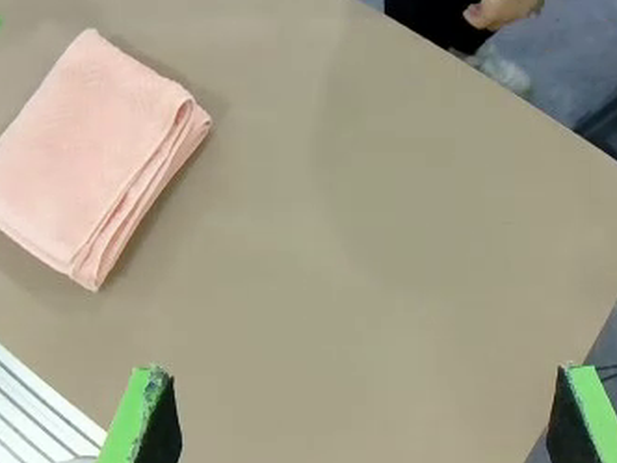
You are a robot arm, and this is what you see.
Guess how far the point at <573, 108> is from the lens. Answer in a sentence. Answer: It's about 177.2 cm away.
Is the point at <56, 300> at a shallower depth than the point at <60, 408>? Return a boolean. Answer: true
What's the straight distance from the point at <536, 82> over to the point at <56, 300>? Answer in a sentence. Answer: They're about 148.6 cm apart.
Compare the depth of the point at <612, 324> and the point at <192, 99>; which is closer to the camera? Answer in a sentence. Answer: The point at <192, 99> is in front.
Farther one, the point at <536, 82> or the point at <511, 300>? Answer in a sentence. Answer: The point at <536, 82> is further away.
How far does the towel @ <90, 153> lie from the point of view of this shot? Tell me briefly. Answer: 71.9 cm.
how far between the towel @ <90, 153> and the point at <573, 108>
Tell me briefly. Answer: Close to 146.6 cm.
